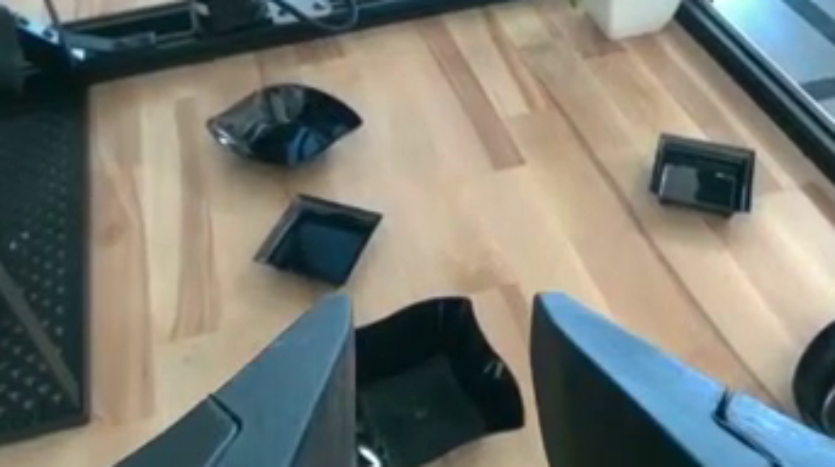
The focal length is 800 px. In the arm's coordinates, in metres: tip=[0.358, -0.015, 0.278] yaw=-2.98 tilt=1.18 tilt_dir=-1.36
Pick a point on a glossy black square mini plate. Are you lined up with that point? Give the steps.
Glossy black square mini plate: pixel (317, 242)
Spot straight below the gripper: below the image
Offset right in the image ~ -0.087 m
Offset up in the image ~ 0.282 m
Image right, in the arm's axes = (cos(yaw), sin(yaw)) = (cos(-2.98), sin(-2.98)) = (-0.987, -0.161)
Image up, in the arm's axes = (-sin(yaw), cos(yaw)) = (0.161, -0.987)
Move = offset right * image right + offset up * image up = -0.087 * (-0.987, -0.161) + 0.282 * (0.161, -0.987) = (0.131, -0.264) m
Target = tip + move = (0.358, -0.015) + (0.131, -0.264) = (0.489, -0.279) m
Distance to move = sqrt(0.131**2 + (-0.264)**2) = 0.295 m
Lined up (within 0.02 m)? 0.295 >= 0.02, so no
